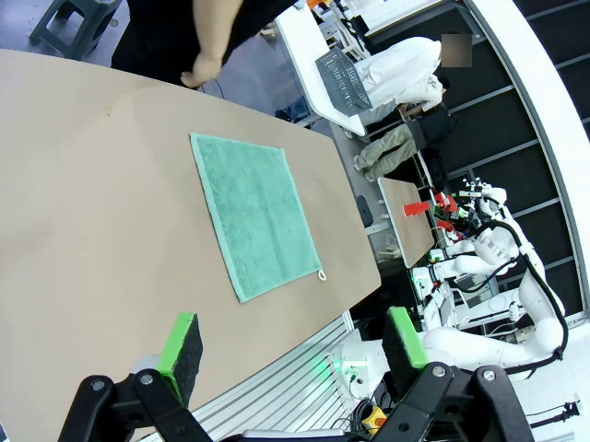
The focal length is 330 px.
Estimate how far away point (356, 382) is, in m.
1.019
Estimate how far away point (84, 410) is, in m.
0.077
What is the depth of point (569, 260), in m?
3.598
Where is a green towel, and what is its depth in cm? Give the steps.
Pixel: (267, 248)
Edges: (233, 141), (279, 284)
Span in the image = √((279 − 233)² + (284 − 141)²) = 150 px
True span ≈ 33.5 cm
Distance from the camera = focal length × true span ÷ span in the image = 330 × 33.5 ÷ 150 = 73.7 cm
